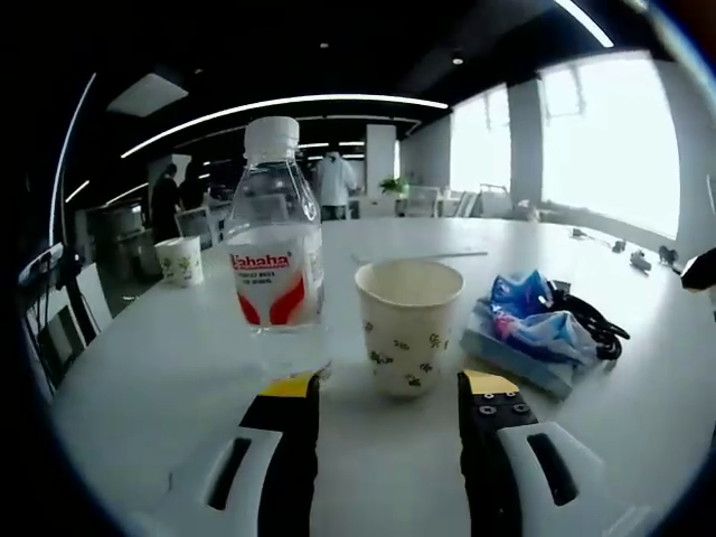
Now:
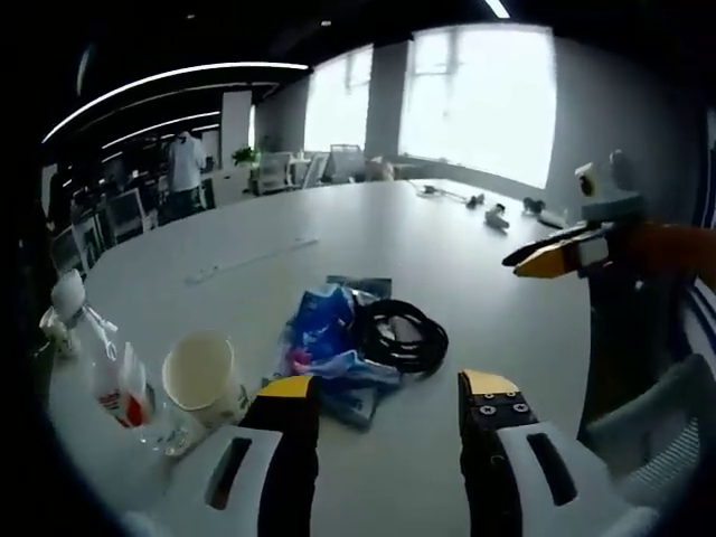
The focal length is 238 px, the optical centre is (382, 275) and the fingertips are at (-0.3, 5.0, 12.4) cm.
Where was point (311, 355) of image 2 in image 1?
[516, 319]
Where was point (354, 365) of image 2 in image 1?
[561, 333]
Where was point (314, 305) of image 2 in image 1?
[507, 289]
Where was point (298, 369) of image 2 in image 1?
[502, 330]
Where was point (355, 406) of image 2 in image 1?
[553, 377]
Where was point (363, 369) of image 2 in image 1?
[566, 340]
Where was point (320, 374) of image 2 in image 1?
[525, 337]
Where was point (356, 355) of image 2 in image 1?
[569, 318]
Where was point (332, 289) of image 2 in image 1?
[526, 276]
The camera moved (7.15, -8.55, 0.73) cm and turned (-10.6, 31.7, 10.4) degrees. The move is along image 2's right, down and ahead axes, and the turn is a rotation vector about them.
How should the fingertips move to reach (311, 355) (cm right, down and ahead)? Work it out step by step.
In image 1: (516, 319)
Lens distortion: large, but it mostly cancels out here
With the camera's turn undone = (516, 319) rotated by (10.6, -31.7, -10.4) degrees = (373, 261)
Shift in y = 261 - 355 = -94 px
Pixels from centre = 261 - 275 = -14 px
Depth = (focal length · move down - pixels from centre · move ahead) / shift = (238 · (-8.55) - (-14) · 0.73) / (-94) = (-2034.9 - (-10.22)) / (-94) = -2024.68 / (-94) = 21.5 cm
Right of the camera ≈ -6.9 cm
Down from the camera ≈ 7.7 cm
From the fingertips = (right, down, depth) - fingertips = (-6.9, 7.7, 21.5) - (-0.3, 5.0, 12.4) = (-6.6, 2.7, 9.1) cm
Between the fingers? no
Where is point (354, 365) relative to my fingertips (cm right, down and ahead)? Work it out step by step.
In image 1: (561, 333)
Lens distortion: large, but it mostly cancels out here
With the camera's turn undone = (561, 333) rotated by (10.6, -31.7, -10.4) degrees = (405, 265)
Shift in y = 265 - 365 = -100 px
Pixels from centre = 265 - 275 = -10 px
Depth = (focal length · move down - pixels from centre · move ahead) / shift = (238 · (-8.55) - (-10) · 0.73) / (-100) = (-2034.9 - (-7.3)) / (-100) = -2027.6 / (-100) = 20.3 cm
Right of the camera ≈ -2.6 cm
Down from the camera ≈ 8.0 cm
From the fingertips = (right, down, depth) - fingertips = (-2.6, 8.0, 20.3) - (-0.3, 5.0, 12.4) = (-2.3, 3.0, 7.9) cm
Between the fingers? no
